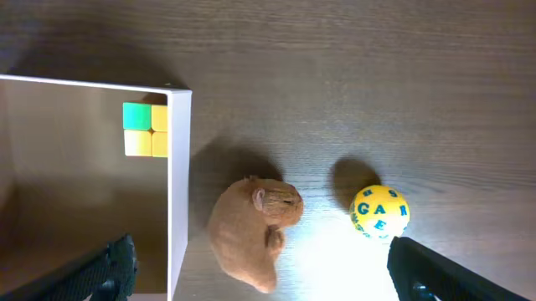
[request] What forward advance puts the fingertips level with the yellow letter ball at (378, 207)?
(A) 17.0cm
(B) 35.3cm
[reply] (A)
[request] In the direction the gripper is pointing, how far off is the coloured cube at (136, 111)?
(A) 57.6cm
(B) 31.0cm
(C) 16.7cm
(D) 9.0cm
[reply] (C)
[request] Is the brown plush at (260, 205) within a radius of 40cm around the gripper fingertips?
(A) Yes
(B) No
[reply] (A)
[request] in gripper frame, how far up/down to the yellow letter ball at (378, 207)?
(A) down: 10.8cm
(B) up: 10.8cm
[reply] (A)
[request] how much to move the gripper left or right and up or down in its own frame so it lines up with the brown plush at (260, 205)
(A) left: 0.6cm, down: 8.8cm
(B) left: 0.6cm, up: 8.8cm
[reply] (A)
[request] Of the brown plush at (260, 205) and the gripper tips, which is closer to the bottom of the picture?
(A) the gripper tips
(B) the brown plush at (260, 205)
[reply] (A)
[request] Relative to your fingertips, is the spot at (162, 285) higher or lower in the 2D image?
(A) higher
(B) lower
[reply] (B)
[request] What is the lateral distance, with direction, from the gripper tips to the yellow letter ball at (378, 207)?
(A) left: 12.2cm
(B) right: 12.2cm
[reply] (B)
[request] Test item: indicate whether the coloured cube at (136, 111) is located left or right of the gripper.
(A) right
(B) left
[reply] (B)
